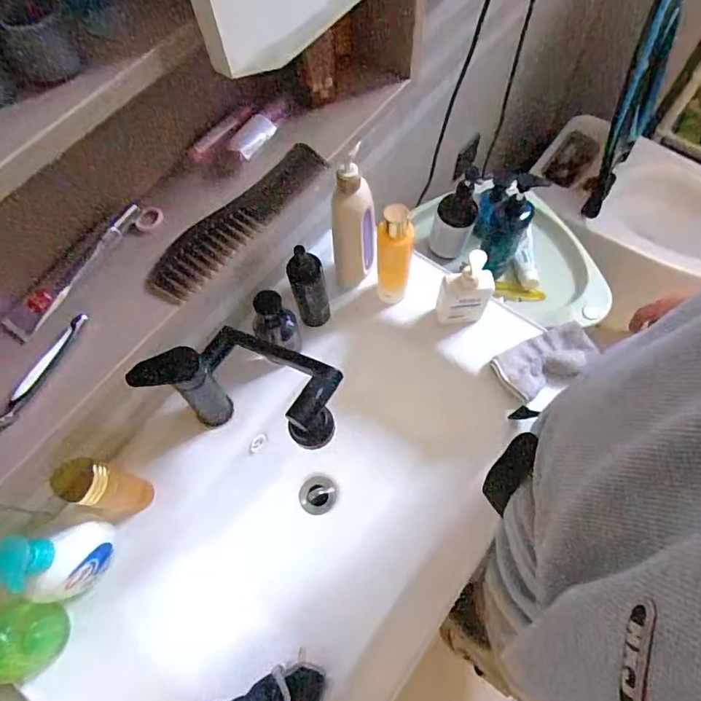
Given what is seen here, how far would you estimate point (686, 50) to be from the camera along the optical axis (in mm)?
1418

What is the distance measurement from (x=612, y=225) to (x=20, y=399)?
4.540 feet

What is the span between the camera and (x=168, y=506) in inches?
27.56

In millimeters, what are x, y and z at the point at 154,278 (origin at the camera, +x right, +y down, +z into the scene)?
(-163, -60, 409)

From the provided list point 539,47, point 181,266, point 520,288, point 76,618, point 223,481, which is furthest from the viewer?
point 539,47

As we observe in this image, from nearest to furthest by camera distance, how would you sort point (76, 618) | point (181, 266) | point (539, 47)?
point (181, 266)
point (76, 618)
point (539, 47)

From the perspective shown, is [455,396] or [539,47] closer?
[455,396]

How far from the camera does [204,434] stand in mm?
717

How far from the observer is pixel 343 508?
2.622 feet

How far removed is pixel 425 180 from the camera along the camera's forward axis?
979 millimetres

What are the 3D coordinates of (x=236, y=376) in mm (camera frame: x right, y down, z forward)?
(-170, 39, 731)

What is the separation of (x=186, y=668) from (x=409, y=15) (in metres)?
0.798

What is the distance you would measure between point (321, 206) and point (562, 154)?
41.93 inches

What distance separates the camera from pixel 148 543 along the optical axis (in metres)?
0.680

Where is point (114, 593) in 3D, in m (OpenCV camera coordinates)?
(-0.310, 0.319, 0.645)

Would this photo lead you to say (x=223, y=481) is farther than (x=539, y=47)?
No

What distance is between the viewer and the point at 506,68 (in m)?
1.062

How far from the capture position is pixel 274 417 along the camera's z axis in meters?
0.750

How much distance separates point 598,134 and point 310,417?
4.789 ft

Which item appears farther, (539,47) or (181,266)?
(539,47)

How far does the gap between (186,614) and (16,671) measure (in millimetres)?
195

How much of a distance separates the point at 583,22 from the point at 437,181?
0.552 m

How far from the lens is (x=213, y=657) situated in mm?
671
